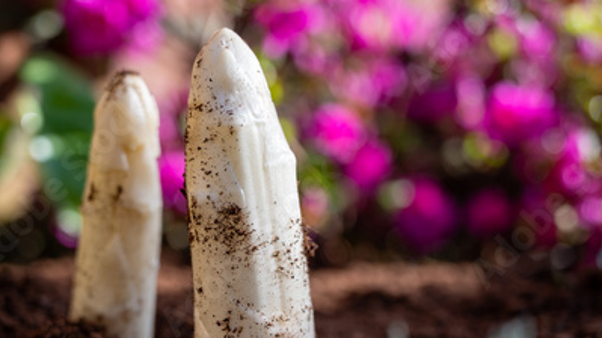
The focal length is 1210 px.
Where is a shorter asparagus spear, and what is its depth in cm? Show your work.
Position in the image: (121, 218)
Endpoints: (118, 335), (127, 73)
Apparent size = √((127 - 118)² + (335 - 73)²) = 262 px
True size ≈ 6.8 cm
Depth = focal length × true size / apparent size = 1210 × 6.8 / 262 = 31.4 cm
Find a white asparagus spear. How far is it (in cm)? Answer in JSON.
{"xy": [246, 240], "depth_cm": 28.0}
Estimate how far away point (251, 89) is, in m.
0.280
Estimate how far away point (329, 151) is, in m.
0.460
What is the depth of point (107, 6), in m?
0.434
